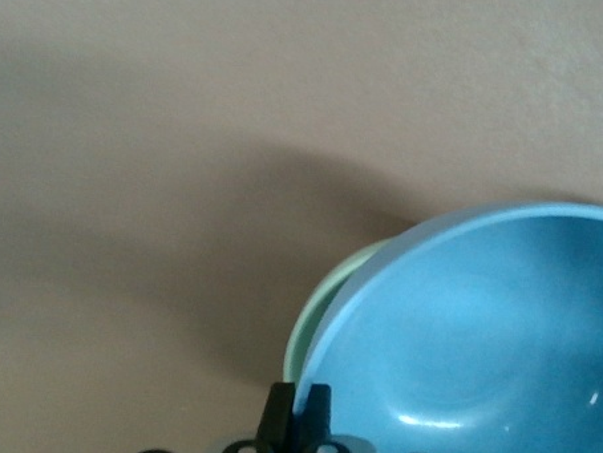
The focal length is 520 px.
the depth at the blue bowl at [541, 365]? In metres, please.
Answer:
0.18m
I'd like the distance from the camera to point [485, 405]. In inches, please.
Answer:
8in
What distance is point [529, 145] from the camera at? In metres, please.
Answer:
0.26m
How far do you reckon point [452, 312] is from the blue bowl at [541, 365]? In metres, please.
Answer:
0.04m
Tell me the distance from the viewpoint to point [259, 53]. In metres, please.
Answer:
0.25m
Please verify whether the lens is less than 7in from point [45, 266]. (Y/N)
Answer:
N
